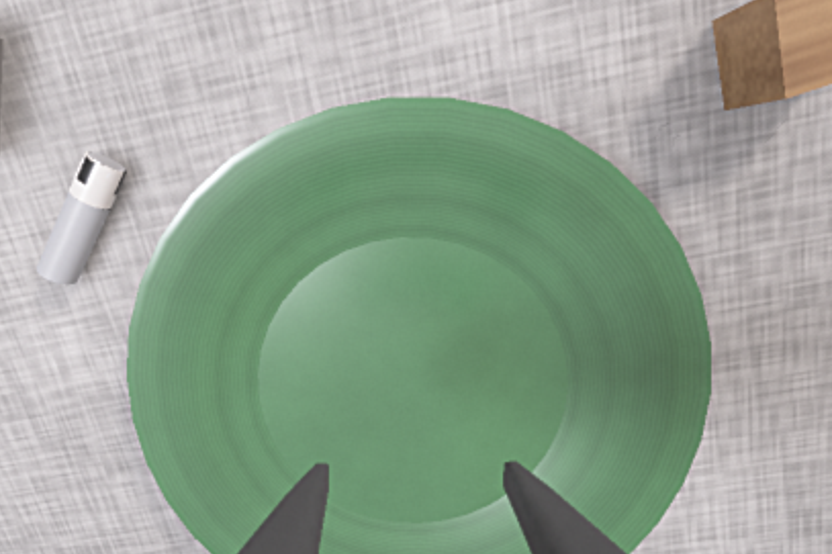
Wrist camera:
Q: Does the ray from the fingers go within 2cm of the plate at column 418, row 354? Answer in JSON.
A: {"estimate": true}
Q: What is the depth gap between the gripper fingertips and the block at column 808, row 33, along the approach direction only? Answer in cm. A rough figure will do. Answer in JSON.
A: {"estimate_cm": 5}
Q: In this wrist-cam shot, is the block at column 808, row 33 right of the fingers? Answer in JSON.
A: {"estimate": true}
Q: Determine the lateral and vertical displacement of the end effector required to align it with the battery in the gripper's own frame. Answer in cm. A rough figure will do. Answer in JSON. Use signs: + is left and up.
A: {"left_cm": 12, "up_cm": 6}
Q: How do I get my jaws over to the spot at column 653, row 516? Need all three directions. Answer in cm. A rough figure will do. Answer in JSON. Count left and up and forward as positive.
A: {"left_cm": -10, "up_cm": -6, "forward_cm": 6}
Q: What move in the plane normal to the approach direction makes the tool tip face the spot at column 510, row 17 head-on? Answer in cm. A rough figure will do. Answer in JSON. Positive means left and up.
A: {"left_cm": -4, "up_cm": 12}
